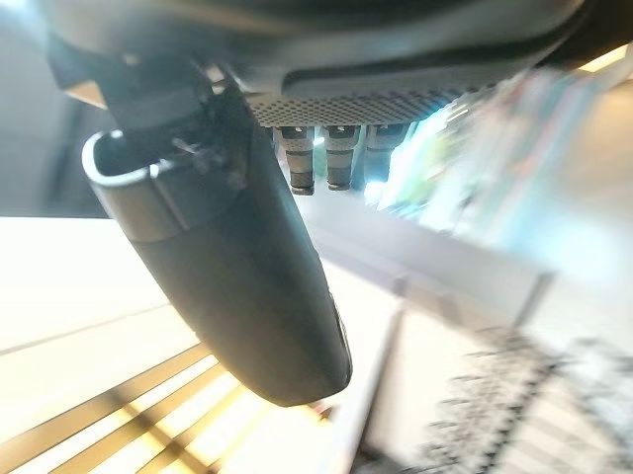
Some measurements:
What's the front-to-back distance from the surface at column 292, row 356 to the surface at column 302, row 133, relative to the camera?
(A) 0.8 centimetres
(B) 5.1 centimetres
(C) 1.4 centimetres
(D) 2.7 centimetres
Answer:
B
How far back from the lens is the surface at column 297, row 258?
(A) 7.8 centimetres
(B) 3.8 centimetres
(C) 32.9 centimetres
(D) 16.0 centimetres
Answer:
A
How far away from the viewer does the surface at column 244, row 303 sit?
(A) 11.3 centimetres
(B) 4.5 centimetres
(C) 7.1 centimetres
Answer:
C
Find the depth of the surface at column 593, row 46.
(A) 9.4 centimetres
(B) 6.2 centimetres
Answer:
B
What's the distance between the surface at column 240, row 373 and the surface at column 292, row 356, in cm?
Answer:
1.8 centimetres
How long would a straight line from the surface at column 302, row 133 to the surface at column 244, row 303 be?
(A) 1.5 centimetres
(B) 9.1 centimetres
(C) 2.7 centimetres
(D) 5.0 centimetres
Answer:
B
